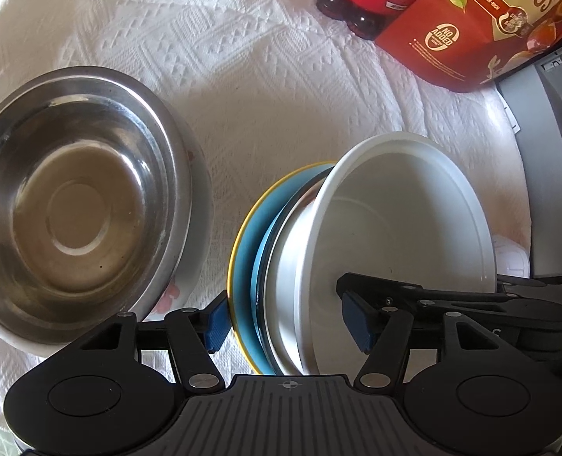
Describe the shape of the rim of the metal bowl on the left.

round

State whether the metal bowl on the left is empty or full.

empty

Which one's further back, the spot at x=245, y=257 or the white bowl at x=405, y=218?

white bowl

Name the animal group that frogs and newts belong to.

Frogs and newts are amphibians.

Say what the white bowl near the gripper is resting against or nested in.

The white bowl is tilted inside a blue bowl with a yellow rim.

